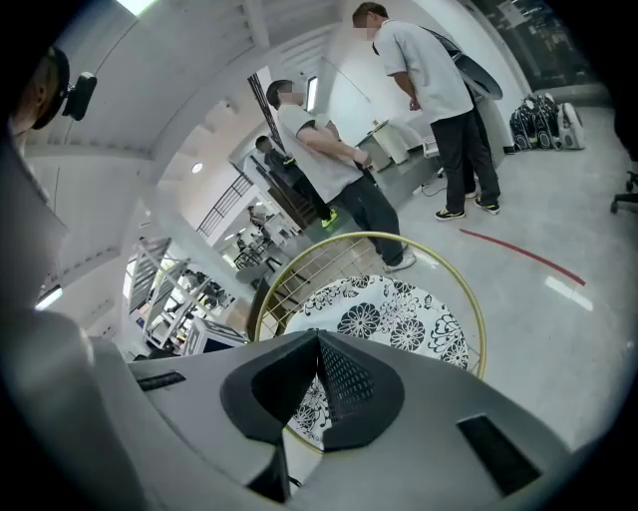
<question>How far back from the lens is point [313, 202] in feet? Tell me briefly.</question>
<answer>About 6.9 ft from the camera.</answer>
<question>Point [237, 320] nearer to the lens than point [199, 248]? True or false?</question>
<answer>true</answer>
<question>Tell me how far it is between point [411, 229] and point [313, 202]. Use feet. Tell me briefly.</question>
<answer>4.4 ft or so.</answer>
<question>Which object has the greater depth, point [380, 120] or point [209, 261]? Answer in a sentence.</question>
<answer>Point [380, 120] is further.</answer>
